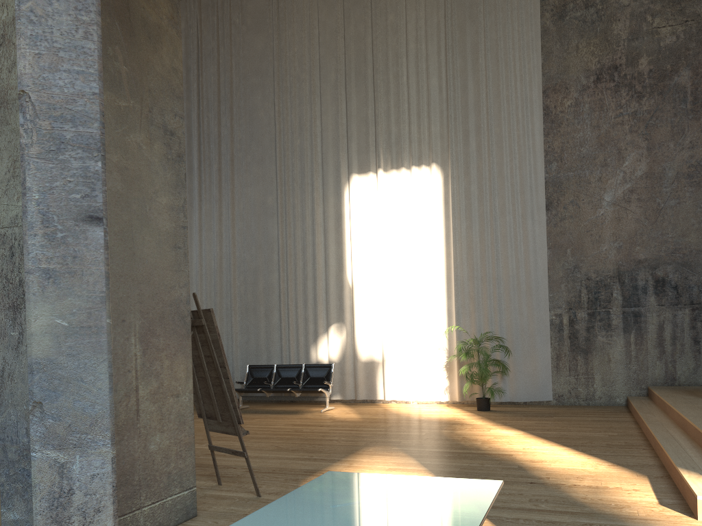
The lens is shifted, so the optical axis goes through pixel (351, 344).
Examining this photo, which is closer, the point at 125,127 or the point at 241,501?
the point at 125,127

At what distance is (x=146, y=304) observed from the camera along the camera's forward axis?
3.96 meters

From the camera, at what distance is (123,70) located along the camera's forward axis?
382 cm

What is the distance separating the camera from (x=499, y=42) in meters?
10.6

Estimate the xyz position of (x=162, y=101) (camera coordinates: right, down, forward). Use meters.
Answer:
(-1.30, -1.68, 4.17)

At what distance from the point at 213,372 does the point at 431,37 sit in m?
8.84

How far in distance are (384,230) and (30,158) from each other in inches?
364

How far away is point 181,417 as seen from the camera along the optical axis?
4269 mm

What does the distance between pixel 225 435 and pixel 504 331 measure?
17.3 ft

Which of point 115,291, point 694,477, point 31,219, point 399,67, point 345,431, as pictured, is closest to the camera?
point 31,219

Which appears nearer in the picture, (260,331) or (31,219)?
(31,219)

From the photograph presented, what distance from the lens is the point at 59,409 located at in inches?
99.1

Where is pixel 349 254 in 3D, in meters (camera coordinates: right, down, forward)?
(-0.02, -1.75, 11.74)

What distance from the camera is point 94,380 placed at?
8.44 ft

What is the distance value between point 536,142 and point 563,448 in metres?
6.07

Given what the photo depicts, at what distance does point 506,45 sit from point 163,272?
8.89 meters

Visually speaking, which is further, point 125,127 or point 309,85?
point 309,85

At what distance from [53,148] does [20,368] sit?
157 centimetres

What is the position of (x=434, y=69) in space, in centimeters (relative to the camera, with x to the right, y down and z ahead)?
(152, -502, 1100)

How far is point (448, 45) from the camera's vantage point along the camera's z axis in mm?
10872

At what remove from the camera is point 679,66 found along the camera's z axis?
32.0ft

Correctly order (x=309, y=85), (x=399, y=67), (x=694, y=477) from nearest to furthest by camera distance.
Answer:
(x=694, y=477) → (x=399, y=67) → (x=309, y=85)

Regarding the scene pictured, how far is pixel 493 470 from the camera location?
5.60 metres
